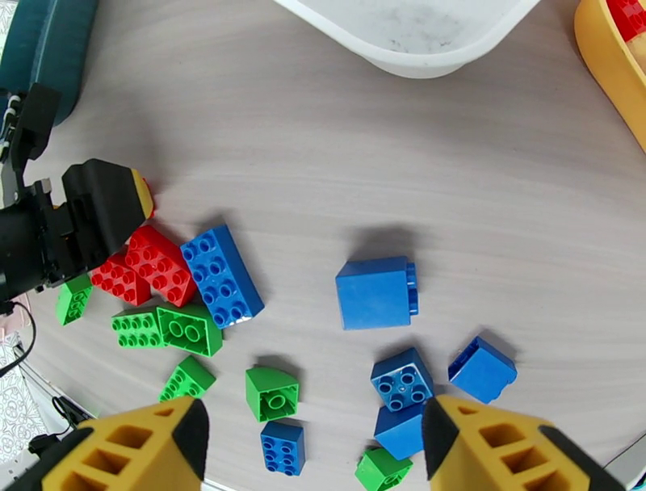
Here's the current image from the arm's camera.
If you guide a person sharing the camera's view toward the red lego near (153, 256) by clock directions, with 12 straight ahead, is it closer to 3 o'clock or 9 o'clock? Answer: 9 o'clock
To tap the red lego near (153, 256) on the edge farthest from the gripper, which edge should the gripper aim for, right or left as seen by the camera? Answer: left
